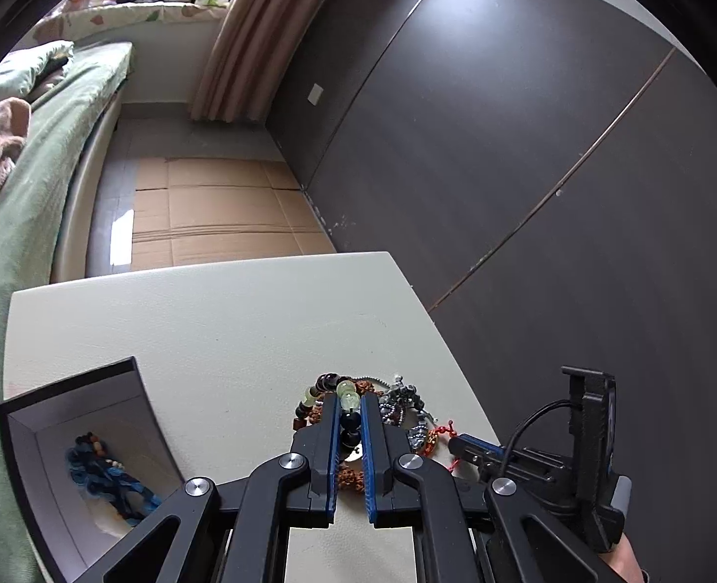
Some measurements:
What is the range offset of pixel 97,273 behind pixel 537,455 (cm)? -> 37.8 centimetres
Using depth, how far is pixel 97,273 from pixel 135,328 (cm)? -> 66.3 centimetres
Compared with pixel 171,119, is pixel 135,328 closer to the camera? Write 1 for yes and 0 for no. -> 1
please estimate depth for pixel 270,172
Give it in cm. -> 122.6 centimetres
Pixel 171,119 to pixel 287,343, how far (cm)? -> 159.3 centimetres
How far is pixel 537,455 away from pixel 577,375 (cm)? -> 11.6 centimetres
